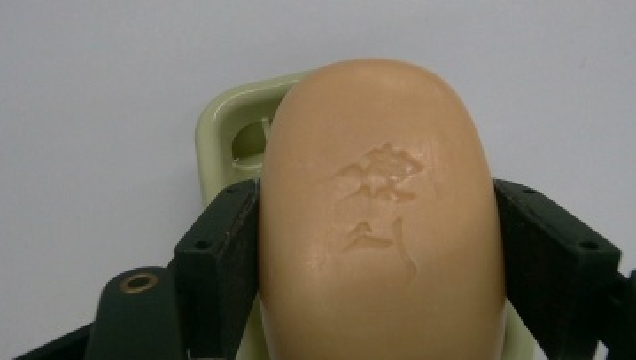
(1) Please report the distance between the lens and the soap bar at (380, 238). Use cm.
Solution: about 7.4 cm
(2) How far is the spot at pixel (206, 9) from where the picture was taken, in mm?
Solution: about 207 mm
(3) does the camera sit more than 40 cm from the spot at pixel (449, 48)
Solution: no
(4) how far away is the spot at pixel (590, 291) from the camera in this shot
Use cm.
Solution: about 6.4 cm
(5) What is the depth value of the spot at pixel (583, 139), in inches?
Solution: about 6.5 in
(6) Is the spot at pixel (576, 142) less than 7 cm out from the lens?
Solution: no
